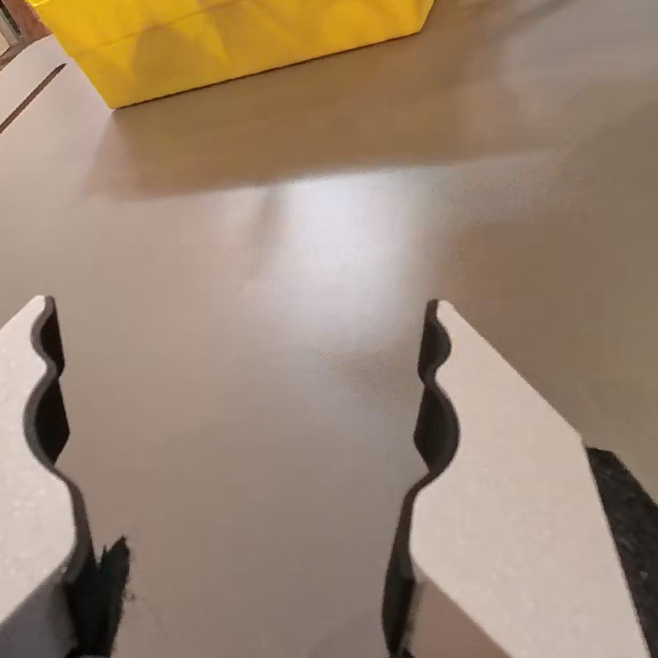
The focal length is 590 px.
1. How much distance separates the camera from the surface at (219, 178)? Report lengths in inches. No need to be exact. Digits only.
13
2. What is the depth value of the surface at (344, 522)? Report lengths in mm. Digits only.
171
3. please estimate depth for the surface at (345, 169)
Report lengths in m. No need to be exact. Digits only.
0.30
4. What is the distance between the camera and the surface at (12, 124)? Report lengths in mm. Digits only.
575
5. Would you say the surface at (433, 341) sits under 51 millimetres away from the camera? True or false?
False
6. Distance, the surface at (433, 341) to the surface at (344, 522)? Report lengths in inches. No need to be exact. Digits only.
3
